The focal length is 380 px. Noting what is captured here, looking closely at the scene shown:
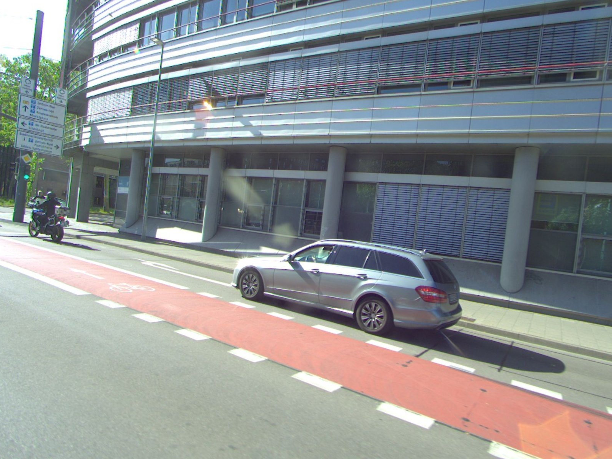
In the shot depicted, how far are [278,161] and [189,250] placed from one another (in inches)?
200

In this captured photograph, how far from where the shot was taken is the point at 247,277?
26.5 feet

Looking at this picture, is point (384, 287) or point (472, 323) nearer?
point (384, 287)

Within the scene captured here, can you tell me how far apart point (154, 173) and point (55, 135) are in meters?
8.02

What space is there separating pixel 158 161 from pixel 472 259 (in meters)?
16.1

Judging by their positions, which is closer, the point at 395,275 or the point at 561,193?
the point at 395,275

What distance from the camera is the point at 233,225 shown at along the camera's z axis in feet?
54.7

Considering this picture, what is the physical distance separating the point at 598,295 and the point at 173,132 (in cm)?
1666

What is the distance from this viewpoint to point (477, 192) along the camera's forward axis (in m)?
11.3

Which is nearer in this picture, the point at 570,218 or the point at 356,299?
the point at 356,299

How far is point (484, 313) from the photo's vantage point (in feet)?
29.6

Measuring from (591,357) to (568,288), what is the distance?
3609mm

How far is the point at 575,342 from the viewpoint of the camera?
7.11 meters

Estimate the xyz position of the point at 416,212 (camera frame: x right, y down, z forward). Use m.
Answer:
(3.65, -0.55, 12.25)

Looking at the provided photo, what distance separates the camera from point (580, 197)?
1025 cm

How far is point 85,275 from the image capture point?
335 inches

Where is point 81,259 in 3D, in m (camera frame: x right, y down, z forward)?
(-6.19, 0.82, 10.81)

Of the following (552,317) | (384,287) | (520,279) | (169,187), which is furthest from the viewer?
(169,187)

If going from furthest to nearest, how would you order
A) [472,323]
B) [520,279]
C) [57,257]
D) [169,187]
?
[169,187] > [57,257] > [520,279] > [472,323]

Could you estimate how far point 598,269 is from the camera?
32.7 feet

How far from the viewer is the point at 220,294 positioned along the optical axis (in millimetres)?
8237

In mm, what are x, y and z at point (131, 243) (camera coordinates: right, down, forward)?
(-7233, 587, 16127)

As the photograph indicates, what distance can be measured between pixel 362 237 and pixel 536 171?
5712 mm
